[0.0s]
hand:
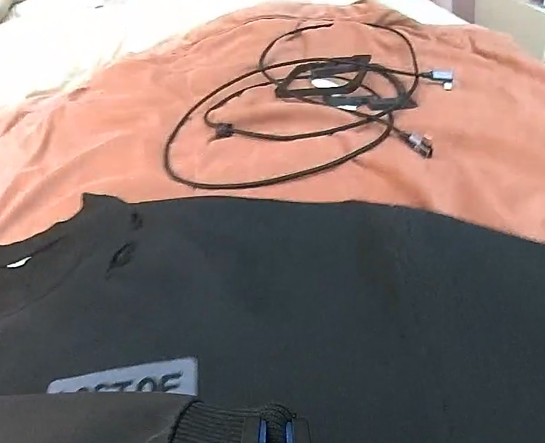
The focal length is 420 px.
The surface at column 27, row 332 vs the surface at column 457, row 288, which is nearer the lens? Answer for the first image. The surface at column 457, row 288.
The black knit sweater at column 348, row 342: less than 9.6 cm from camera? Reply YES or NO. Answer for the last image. NO.
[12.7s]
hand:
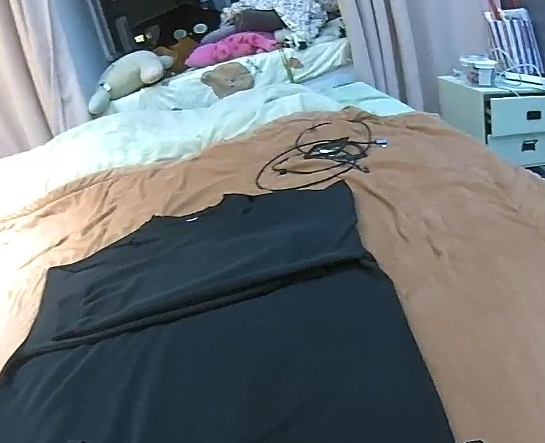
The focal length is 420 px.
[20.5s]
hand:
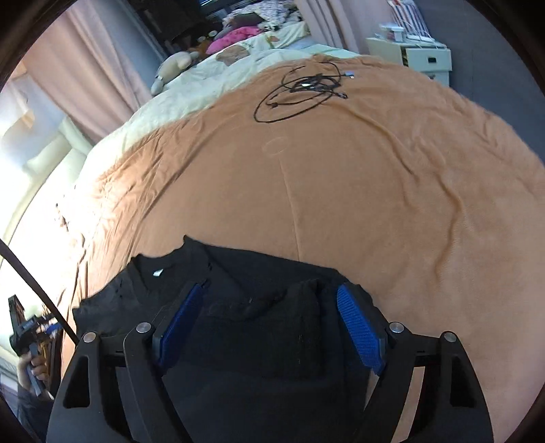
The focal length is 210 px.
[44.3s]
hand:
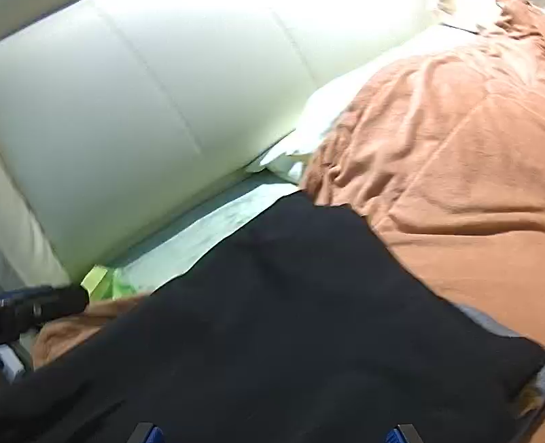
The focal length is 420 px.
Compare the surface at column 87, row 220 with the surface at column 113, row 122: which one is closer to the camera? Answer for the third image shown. The surface at column 87, row 220.
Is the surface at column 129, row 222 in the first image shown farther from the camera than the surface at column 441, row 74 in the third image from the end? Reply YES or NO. NO.
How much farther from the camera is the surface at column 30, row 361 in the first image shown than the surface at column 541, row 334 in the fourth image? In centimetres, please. 5.6 cm.
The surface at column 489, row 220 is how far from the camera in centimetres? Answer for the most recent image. 25.8 cm.
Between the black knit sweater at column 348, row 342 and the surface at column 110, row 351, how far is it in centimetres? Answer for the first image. 13.2 cm.
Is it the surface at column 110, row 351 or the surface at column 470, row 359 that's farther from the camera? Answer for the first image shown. The surface at column 110, row 351.
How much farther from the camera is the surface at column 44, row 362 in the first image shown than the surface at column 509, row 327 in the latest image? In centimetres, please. 4.5 cm.
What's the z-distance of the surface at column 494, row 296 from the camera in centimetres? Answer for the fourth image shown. 20.1 cm.
